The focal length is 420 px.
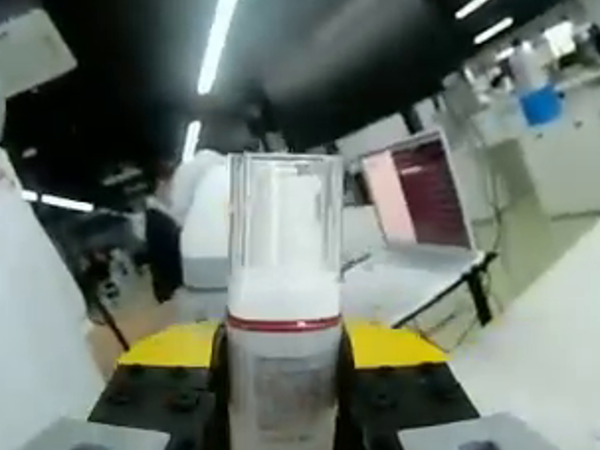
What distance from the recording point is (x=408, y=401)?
78 millimetres

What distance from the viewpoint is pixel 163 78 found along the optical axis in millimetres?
3695

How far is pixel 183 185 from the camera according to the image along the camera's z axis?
22.9 centimetres

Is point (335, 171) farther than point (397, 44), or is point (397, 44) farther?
point (397, 44)

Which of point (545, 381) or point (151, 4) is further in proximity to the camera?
point (151, 4)

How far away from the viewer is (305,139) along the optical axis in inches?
39.02

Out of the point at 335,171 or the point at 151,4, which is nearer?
the point at 335,171

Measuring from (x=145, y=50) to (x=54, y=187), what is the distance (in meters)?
2.333

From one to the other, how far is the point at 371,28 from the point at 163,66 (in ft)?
10.984

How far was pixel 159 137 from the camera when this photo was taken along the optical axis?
4.597 metres

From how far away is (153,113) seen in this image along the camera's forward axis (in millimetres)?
4334

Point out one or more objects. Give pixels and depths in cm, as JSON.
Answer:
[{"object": "monitor", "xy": [418, 199], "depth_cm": 83.1}]

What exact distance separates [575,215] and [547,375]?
256.9 cm

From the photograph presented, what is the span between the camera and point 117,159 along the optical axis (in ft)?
15.324

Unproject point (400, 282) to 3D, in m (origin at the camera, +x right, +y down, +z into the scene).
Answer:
(0.196, 0.116, 0.804)

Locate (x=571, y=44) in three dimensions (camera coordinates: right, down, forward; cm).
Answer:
(318.9, -189.6, 379.3)

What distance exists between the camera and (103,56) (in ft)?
10.225

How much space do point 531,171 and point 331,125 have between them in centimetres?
248.3
